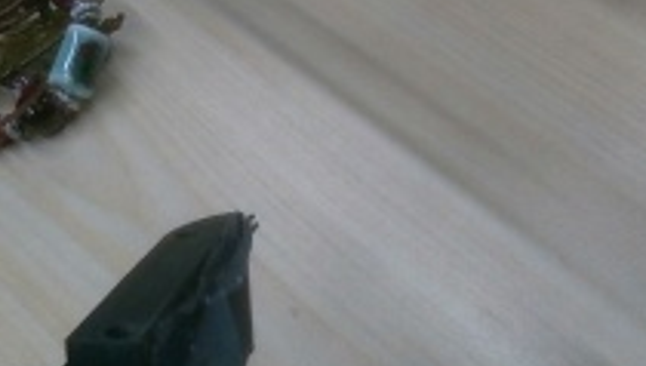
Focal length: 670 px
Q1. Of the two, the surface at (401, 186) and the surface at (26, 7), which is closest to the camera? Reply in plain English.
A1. Going with the surface at (401, 186).

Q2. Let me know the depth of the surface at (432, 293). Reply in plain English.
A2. 128 mm from the camera.

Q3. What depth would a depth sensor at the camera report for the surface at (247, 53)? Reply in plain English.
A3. Approximately 167 mm.

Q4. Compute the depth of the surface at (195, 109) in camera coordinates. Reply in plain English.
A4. Around 160 mm.

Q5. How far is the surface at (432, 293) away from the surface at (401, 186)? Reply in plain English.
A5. 25 mm

